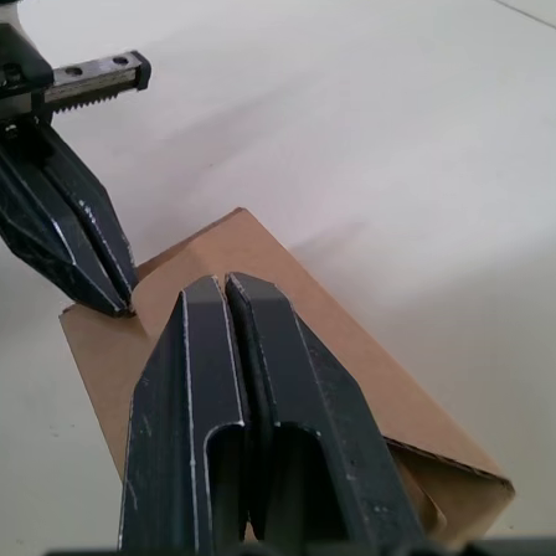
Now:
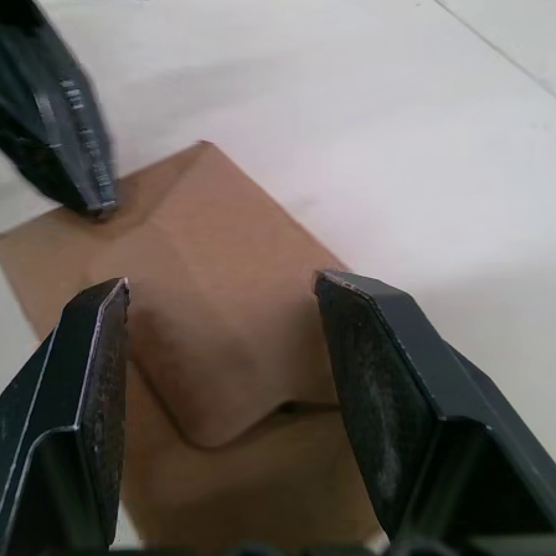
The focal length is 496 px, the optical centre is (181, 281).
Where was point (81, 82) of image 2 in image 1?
[92, 199]
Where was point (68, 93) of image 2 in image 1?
[84, 211]
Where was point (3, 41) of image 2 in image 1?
[24, 181]
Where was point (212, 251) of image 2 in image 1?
hidden
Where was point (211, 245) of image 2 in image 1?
hidden
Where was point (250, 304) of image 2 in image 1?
hidden
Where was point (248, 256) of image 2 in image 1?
hidden
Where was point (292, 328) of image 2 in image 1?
hidden
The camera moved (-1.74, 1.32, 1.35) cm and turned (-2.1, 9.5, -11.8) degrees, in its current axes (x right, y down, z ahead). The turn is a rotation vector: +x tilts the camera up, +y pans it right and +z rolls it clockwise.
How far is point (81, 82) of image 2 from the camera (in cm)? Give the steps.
In image 1: (92, 199)
Lens distortion: small
Corrected for the turn = (92, 199) rotated by (2.1, -9.5, 11.8) degrees = (25, 150)
Disparity in y = 150 - 82 = 68 px
Pixels from centre = 150 - 281 = -131 px
Depth = (focal length * move down - pixels from centre * move ahead) / disparity = (496 * 1.32 - (-131) * 1.35) / 68 = (654.72 - (-176.85)) / 68 = 831.57 / 68 = 12.2 cm
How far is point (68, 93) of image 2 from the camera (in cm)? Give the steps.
In image 1: (84, 211)
Lens distortion: small
Corrected for the turn = (84, 211) rotated by (2.1, -9.5, 11.8) degrees = (14, 161)
Disparity in y = 161 - 93 = 68 px
Pixels from centre = 161 - 281 = -120 px
Depth = (focal length * move down - pixels from centre * move ahead) / disparity = (496 * 1.32 - (-120) * 1.35) / 68 = (654.72 - (-162)) / 68 = 816.72 / 68 = 12.0 cm
